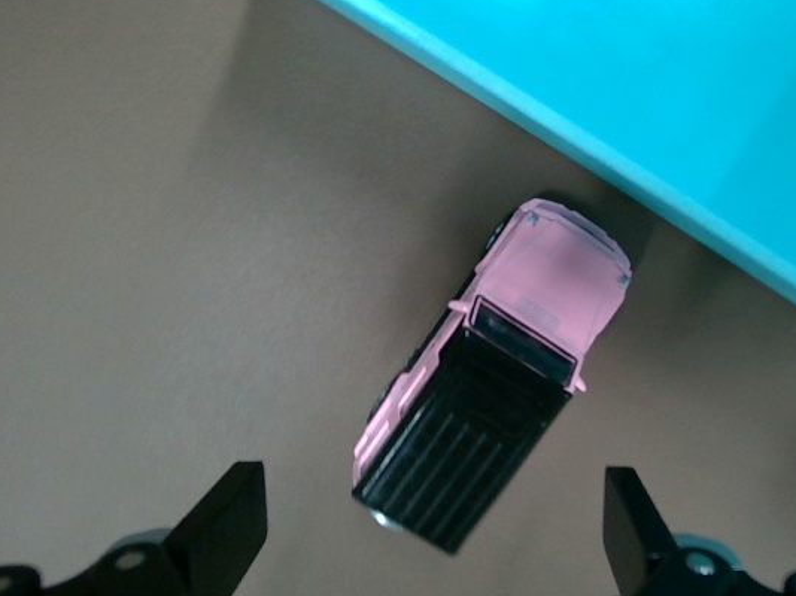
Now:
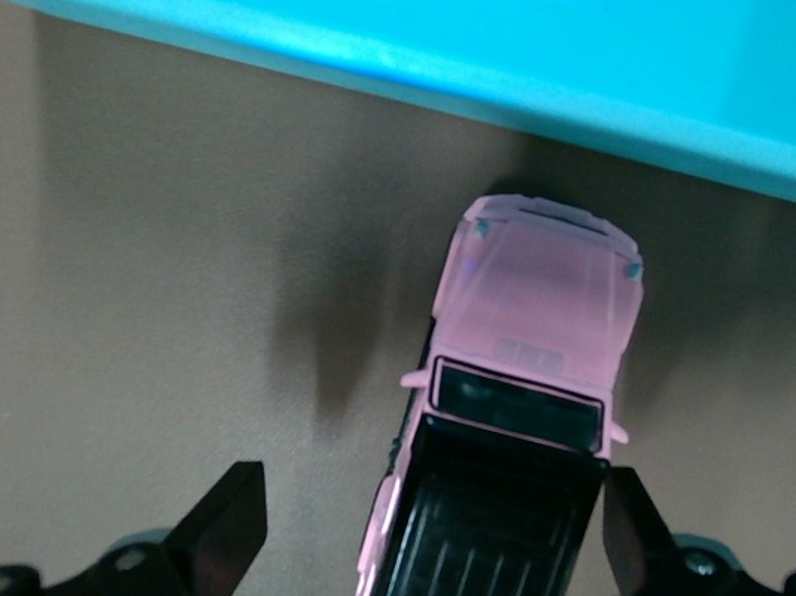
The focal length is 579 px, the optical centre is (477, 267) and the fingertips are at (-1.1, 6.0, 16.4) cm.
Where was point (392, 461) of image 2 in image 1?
[412, 360]
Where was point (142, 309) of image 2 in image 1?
[261, 200]
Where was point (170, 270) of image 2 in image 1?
[291, 177]
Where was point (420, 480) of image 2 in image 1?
[448, 368]
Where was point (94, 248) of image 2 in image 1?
[241, 145]
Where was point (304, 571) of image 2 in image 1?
[316, 428]
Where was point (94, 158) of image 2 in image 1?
[264, 80]
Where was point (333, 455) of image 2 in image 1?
[370, 343]
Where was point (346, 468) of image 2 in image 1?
[375, 355]
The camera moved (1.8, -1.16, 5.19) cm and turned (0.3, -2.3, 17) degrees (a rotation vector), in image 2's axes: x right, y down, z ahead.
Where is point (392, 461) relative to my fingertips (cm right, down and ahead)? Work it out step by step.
Match in image 1: (412, 360)
Lens distortion: small
Corrected for the turn = (412, 360) rotated by (-0.3, 2.3, -17) degrees = (465, 374)
Parallax in y = 374 − 461 = -87 px
Pixels from centre = 374 − 267 = 107 px
Depth = (focal length × move down − pixels from centre × move ahead) / parallax = (579 × (-1.16) − 107 × 5.19) / (-87) = (-671.64 − 555.33) / (-87) = -1226.97 / (-87) = 14.1 cm
Right of the camera = (x − centre x) × depth / focal length = (392 − 477) × 14.1 / 579 = -2.1 cm
Down from the camera = (y − centre y) × depth / focal length = (461 − 267) × 14.1 / 579 = 4.7 cm
From the fingertips = (right, down, depth) − fingertips = (-2.1, 4.7, 14.1) − (-1.1, 6.0, 16.4) = (-1.0, -1.3, -2.3) cm
If I closed now, would that point be between the fingertips? maybe
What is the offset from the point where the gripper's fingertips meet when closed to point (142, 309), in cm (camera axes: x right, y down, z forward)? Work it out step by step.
Match in image 1: (261, 200)
Lens distortion: small
Corrected for the turn = (261, 200) rotated by (-0.3, 2.3, -17) degrees = (277, 266)
Parallax in x = 277 − 142 = 135 px
Pixels from centre = 277 − 477 = -200 px
Depth = (focal length × move right − pixels from centre × move ahead) / parallax = (579 × 1.8 − (-200) × 5.19) / 135 = (1042.2 − (-1038)) / 135 = 2080.2 / 135 = 15.4 cm
Right of the camera = (x − centre x) × depth / focal length = (142 − 477) × 15.4 / 579 = -8.9 cm
Down from the camera = (y − centre y) × depth / focal length = (309 − 267) × 15.4 / 579 = 1.1 cm
From the fingertips = (right, down, depth) − fingertips = (-8.9, 1.1, 15.4) − (-1.1, 6.0, 16.4) = (-7.8, -4.9, -1.0) cm
If I closed now, would that point be between the fingertips? no
